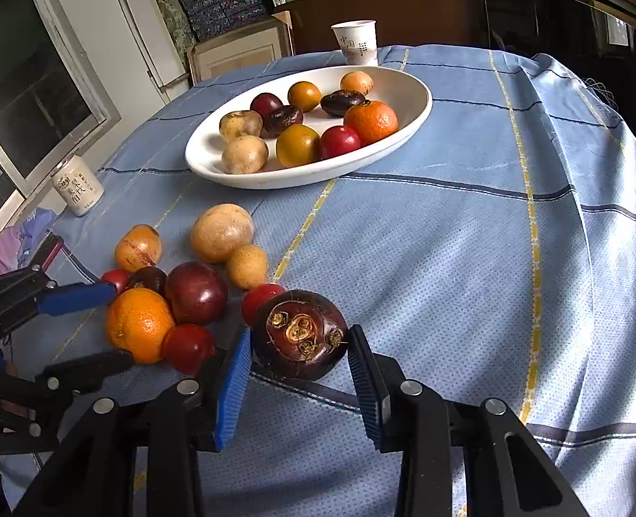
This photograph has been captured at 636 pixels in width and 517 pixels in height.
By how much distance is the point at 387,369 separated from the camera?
0.091 m

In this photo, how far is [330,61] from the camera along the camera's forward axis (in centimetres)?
47.2

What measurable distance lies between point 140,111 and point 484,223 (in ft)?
5.345

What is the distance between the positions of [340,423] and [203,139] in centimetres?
30.7

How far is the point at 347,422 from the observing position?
0.398 feet

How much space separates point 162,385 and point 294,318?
10.7 centimetres

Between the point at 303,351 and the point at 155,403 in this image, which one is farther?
the point at 303,351

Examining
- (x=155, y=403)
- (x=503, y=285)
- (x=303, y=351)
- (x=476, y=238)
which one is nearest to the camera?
(x=155, y=403)

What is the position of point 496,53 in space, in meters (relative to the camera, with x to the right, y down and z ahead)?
(0.345, -0.384, 0.369)

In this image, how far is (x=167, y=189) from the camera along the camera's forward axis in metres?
0.300

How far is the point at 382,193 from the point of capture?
0.689 ft

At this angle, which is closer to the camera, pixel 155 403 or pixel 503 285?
pixel 155 403

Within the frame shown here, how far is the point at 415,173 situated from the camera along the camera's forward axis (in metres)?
0.215

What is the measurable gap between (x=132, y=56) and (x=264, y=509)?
174.2 centimetres

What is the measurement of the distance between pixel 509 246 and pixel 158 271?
243 millimetres

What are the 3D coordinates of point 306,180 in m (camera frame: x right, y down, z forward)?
(-0.008, -0.056, 0.206)

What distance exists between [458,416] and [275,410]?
92mm

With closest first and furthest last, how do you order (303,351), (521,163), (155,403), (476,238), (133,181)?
(155,403), (303,351), (476,238), (521,163), (133,181)

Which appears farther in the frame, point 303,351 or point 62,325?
point 62,325

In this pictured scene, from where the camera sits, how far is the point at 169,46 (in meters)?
1.159

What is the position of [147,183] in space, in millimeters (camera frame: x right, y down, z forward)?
(-224, -100, 330)

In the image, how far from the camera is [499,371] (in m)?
0.115

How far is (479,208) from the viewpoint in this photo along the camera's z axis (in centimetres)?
18.0
